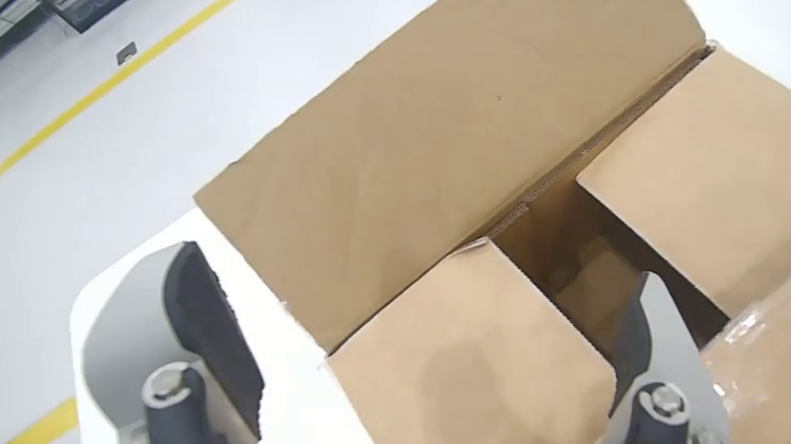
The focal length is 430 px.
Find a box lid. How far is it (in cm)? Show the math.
Position in the image: (420, 146)
Endpoints: (390, 38), (517, 195)
Size in pixels = √((517 - 390)² + (195 - 38)²) = 202 px
Physical size ≈ 12.0 cm
Distance = focal length · physical size / size in pixels = 430 · 12.0 / 202 = 25.5 cm
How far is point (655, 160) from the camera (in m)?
0.250
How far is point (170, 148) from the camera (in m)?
1.624
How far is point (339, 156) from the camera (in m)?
0.246
